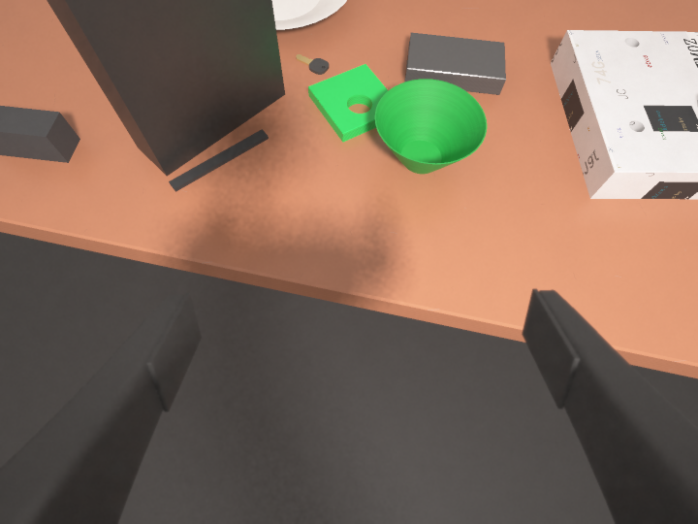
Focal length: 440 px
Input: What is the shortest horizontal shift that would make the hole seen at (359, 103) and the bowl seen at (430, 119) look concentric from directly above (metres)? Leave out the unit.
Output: 0.079
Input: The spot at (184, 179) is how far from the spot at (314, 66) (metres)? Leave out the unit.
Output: 0.182
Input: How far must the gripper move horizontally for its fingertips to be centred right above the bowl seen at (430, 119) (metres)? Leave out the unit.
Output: 0.231
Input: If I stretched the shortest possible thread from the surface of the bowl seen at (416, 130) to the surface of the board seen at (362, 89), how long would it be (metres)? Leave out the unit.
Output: 0.023
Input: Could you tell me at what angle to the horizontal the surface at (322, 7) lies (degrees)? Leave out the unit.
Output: 25
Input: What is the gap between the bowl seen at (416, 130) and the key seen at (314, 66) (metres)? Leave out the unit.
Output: 0.107
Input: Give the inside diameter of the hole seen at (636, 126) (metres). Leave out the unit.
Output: 0.013
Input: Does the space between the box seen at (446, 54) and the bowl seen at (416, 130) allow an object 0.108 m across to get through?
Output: no
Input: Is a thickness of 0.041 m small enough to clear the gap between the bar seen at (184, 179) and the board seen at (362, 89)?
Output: yes
